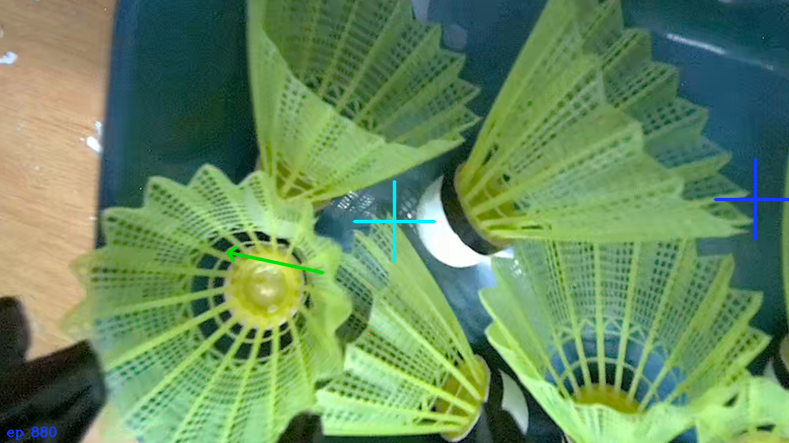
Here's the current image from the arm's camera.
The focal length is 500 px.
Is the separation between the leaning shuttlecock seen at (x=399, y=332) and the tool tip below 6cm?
Yep
